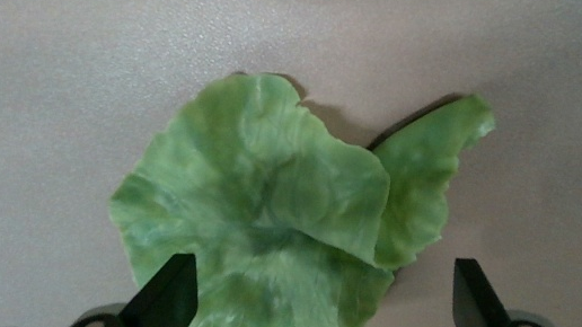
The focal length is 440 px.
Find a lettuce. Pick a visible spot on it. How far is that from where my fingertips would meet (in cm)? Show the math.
Where the fingertips would meet: at (325, 279), depth ≈ 16.4 cm
Lettuce: at (298, 221), depth ≈ 15.7 cm
Ahead = object depth − fingertip depth = 15.7 − 16.4 = -0.7 cm
Right of the fingertips ≈ -0.9 cm
Down from the fingertips ≈ -2.4 cm
Straight-line distance = √(ahead² + right² + down²) = √((-0.7)² + (-0.9)² + (-2.4)²) = 2.7 cm
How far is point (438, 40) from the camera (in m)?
0.148
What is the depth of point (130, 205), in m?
0.166
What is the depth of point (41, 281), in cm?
18.2
